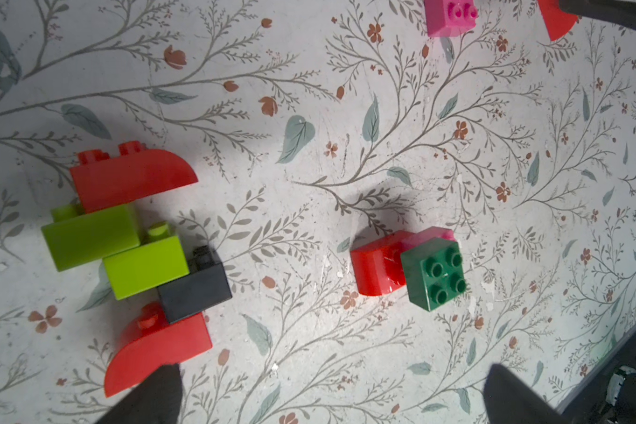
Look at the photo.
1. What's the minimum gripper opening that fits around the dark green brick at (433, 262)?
0.036 m
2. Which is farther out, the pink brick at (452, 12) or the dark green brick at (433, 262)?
The pink brick
